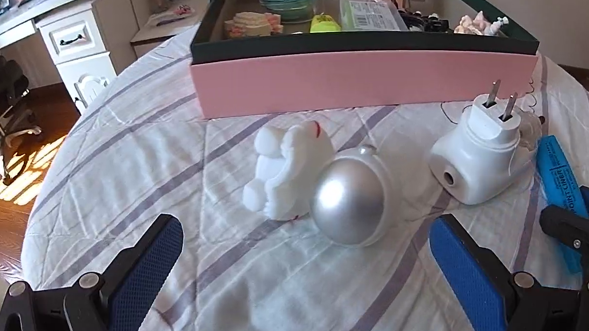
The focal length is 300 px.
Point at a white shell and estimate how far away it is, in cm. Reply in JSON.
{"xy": [352, 199], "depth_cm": 11.5}
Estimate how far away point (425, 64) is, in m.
0.197
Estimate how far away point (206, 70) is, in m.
0.186
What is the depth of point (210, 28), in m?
0.221
